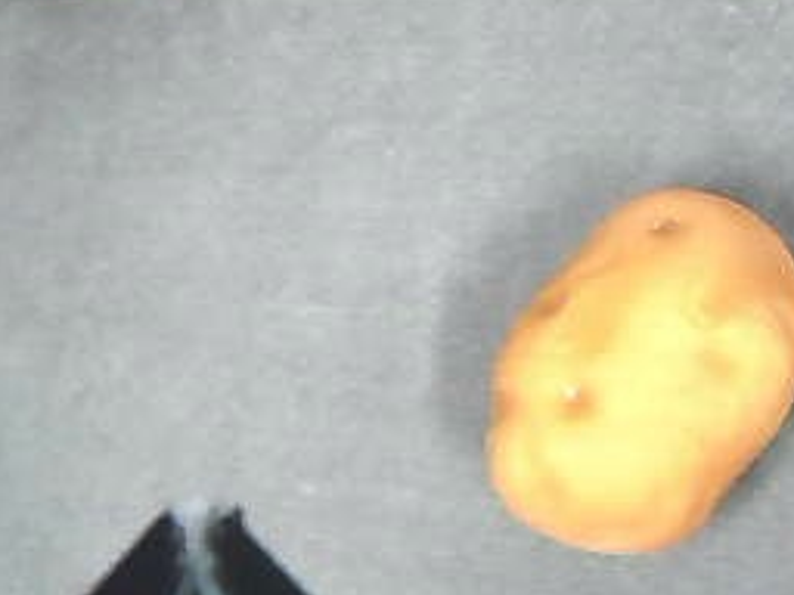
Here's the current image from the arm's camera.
Edge to edge, how wide is the brownish-orange potato? Roughly is fine. Say it as you would aloud.
Sixty-two millimetres
how big is the brownish-orange potato lengthwise
Roughly is fine. Say it as you would aloud.
Ninety-two millimetres
